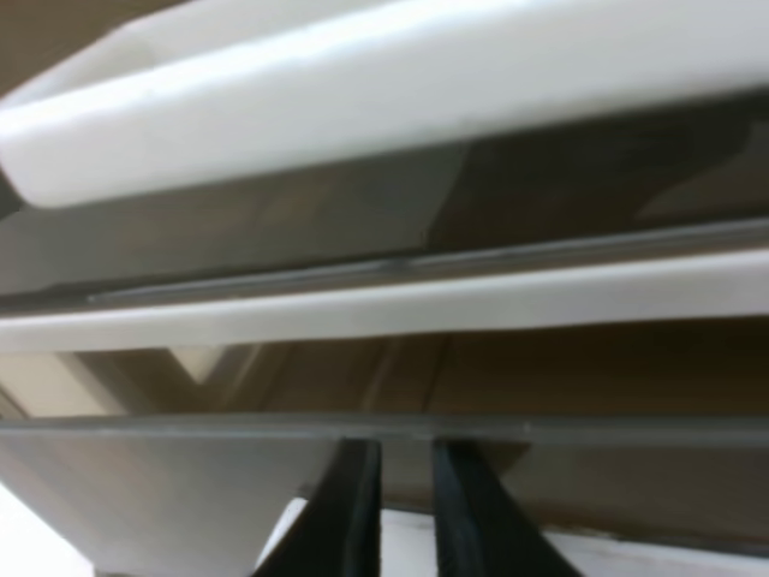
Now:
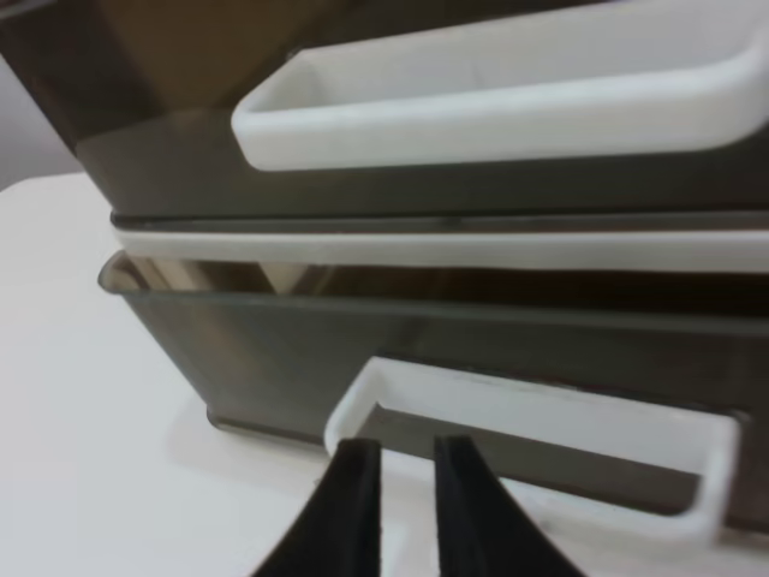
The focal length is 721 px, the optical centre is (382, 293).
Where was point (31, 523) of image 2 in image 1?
out of view
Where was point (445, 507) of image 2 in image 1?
on the gripper
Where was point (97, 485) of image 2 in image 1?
out of view
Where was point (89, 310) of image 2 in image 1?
out of view
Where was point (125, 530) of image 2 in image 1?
out of view
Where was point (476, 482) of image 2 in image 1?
on the gripper
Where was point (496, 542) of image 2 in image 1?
on the gripper
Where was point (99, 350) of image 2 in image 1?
out of view
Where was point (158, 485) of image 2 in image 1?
out of view
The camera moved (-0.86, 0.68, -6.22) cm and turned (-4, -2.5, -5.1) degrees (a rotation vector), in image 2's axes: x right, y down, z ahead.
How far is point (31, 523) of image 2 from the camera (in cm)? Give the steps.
Match in image 1: out of view, so can't triangulate
Depth by eye ≈ 31.4 cm
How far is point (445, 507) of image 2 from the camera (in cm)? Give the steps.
Match in image 1: it moves with the camera, so can't triangulate
Depth by eye ≈ 10.2 cm
